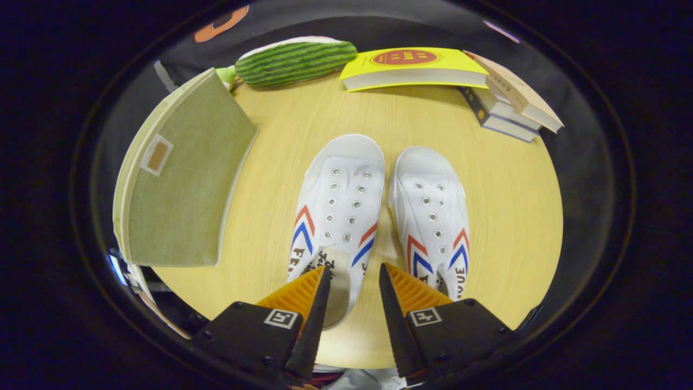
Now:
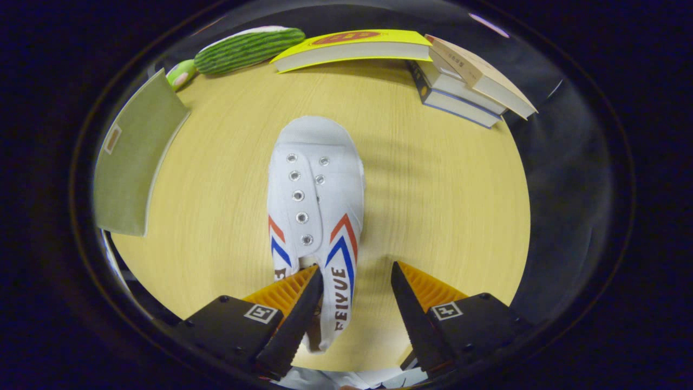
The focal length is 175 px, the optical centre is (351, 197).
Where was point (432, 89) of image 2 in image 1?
[490, 114]
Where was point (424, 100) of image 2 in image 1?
[483, 123]
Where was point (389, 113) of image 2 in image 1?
[463, 138]
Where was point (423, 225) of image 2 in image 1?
[500, 229]
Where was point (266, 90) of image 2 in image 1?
[345, 109]
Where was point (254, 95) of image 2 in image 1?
[334, 114]
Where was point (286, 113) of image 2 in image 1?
[383, 136]
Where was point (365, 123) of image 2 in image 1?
[451, 148]
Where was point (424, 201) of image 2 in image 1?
[499, 211]
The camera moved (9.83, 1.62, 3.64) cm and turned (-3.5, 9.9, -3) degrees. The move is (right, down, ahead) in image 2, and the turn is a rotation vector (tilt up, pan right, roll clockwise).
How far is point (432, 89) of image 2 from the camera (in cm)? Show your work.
Same point in image 1: (490, 114)
Lens distortion: too large to triangulate
Depth by eye ≈ 19.8 cm
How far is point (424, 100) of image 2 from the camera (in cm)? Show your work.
Same point in image 1: (483, 123)
Lens distortion: too large to triangulate
Depth by eye ≈ 22.5 cm
